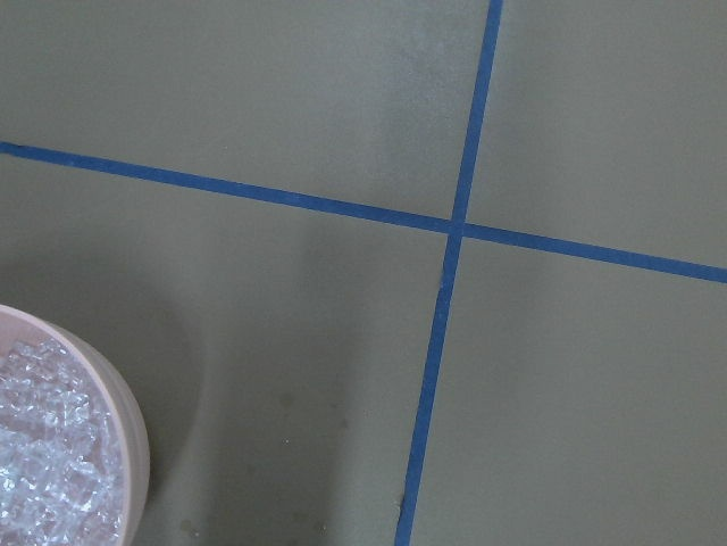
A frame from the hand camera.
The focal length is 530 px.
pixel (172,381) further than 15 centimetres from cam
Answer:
Yes
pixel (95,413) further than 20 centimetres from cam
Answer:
Yes
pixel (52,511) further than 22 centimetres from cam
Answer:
Yes
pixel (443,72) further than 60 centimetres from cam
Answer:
No
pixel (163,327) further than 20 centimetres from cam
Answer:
Yes
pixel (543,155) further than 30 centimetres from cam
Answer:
Yes
